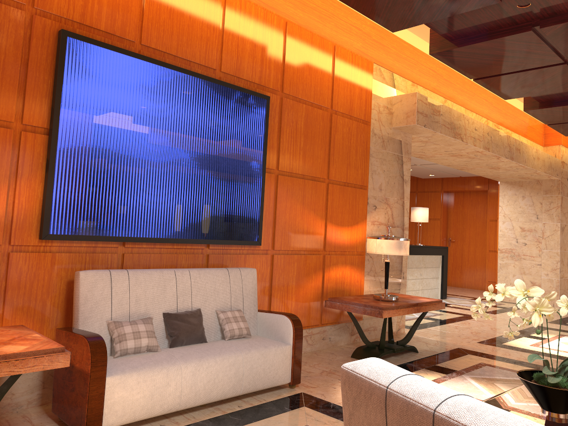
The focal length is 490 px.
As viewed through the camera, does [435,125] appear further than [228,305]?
Yes

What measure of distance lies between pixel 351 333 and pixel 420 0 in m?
3.72

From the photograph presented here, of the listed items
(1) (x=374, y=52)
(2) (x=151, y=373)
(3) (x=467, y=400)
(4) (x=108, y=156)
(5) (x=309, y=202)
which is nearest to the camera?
(3) (x=467, y=400)

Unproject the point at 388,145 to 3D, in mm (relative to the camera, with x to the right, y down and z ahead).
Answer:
(1369, -628, 6468)

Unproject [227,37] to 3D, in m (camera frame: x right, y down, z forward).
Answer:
(-0.52, -1.43, 4.51)

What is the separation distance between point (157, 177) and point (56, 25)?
4.20 feet

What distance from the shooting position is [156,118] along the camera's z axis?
3908mm

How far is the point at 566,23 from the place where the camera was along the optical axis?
441cm

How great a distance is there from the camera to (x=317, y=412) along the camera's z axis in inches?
138

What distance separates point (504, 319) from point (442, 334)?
2341 mm

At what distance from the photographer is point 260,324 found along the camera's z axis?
14.0ft

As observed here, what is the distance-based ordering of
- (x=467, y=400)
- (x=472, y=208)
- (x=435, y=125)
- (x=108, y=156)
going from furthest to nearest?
(x=472, y=208) > (x=435, y=125) > (x=108, y=156) > (x=467, y=400)

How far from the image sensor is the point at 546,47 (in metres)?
4.99

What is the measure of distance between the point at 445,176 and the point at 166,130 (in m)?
10.1

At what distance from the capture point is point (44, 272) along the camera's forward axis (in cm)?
334

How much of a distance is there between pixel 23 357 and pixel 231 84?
2824 mm

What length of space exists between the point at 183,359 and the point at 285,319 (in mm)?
1020

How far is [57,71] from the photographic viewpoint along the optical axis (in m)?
3.37

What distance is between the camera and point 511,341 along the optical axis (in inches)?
256

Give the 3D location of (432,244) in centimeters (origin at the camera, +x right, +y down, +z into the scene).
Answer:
(423, 147, 1401)

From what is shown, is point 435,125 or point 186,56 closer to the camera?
point 186,56

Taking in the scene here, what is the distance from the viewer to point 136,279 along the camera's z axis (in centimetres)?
354

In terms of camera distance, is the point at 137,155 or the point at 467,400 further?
the point at 137,155
